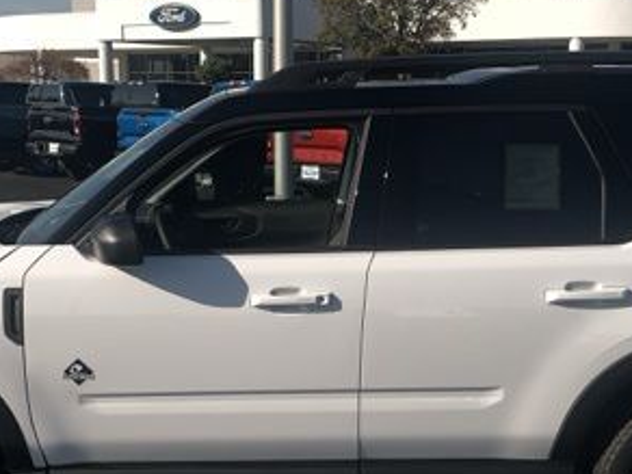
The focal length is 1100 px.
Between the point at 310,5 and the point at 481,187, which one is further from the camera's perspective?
the point at 310,5

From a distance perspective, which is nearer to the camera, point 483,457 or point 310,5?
point 483,457

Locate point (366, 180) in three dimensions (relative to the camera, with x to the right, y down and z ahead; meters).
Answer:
(0.18, -0.19, 3.86)

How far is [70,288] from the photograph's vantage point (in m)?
3.71

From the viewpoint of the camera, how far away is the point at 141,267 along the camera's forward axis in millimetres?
3714

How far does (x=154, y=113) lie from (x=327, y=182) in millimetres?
16390

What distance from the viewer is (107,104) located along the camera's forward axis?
21892 mm

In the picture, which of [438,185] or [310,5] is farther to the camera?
[310,5]

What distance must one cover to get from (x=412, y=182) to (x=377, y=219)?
7.1 inches

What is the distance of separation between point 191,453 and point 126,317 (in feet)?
1.74

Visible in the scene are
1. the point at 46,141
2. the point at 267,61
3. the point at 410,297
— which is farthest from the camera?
the point at 267,61

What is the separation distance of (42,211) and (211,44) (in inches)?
2008

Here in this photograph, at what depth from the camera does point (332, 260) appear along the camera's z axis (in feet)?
12.3

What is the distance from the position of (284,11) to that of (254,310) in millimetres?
7477

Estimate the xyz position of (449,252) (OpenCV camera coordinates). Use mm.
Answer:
(455, 53, 3757)

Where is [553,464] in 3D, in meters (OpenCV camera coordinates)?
(0.83, 0.79, 3.78)

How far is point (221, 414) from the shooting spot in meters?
3.74

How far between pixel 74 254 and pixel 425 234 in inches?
47.5

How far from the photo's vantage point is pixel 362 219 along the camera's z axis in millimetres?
3812

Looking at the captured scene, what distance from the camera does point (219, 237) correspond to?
13.1 feet

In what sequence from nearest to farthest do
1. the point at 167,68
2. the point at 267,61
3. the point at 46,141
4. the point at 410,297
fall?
the point at 410,297 < the point at 46,141 < the point at 267,61 < the point at 167,68

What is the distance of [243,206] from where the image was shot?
176 inches

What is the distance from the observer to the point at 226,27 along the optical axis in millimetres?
49907
